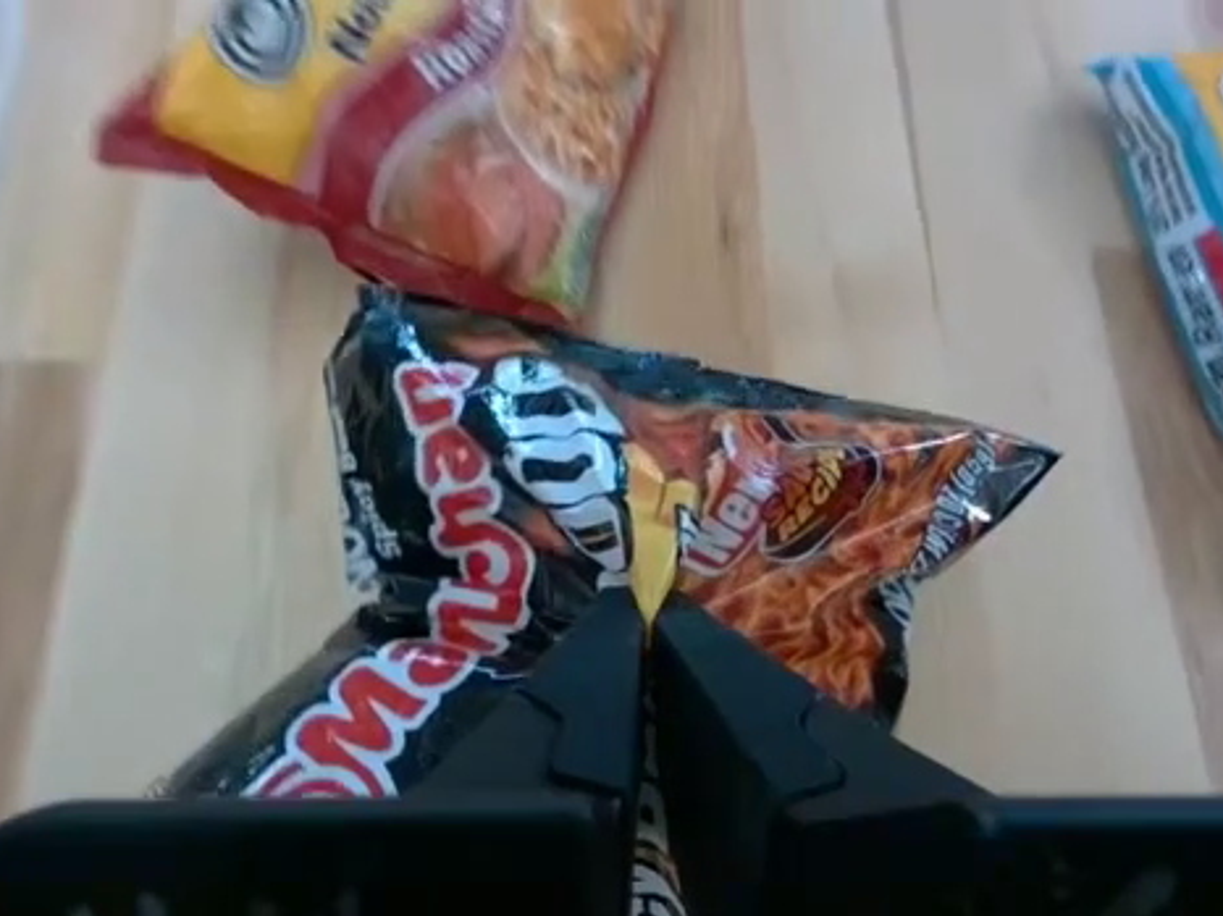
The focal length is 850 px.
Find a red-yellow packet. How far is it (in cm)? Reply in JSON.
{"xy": [415, 127], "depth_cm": 19.7}
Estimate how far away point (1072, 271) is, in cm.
22.4
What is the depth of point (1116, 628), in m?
0.19
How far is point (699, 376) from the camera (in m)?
0.14
